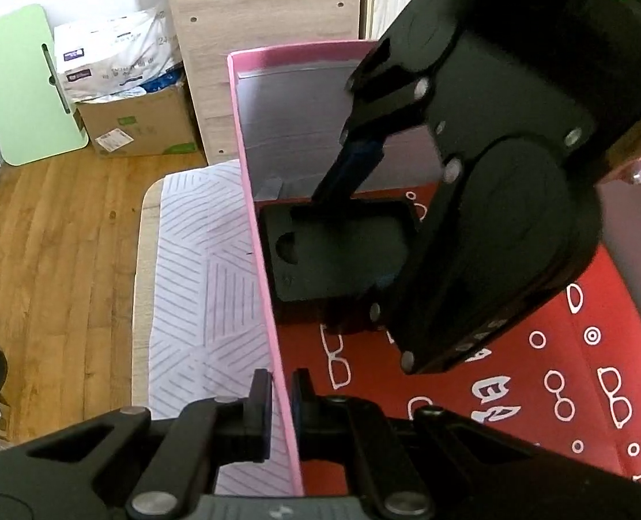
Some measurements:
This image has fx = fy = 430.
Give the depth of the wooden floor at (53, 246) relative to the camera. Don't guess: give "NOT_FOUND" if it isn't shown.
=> About 108.0 cm.
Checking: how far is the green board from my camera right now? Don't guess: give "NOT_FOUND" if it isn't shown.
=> About 106.8 cm.
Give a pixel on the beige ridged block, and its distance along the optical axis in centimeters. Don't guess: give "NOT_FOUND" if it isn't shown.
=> NOT_FOUND
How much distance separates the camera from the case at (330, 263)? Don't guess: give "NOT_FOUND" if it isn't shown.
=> About 20.8 cm.
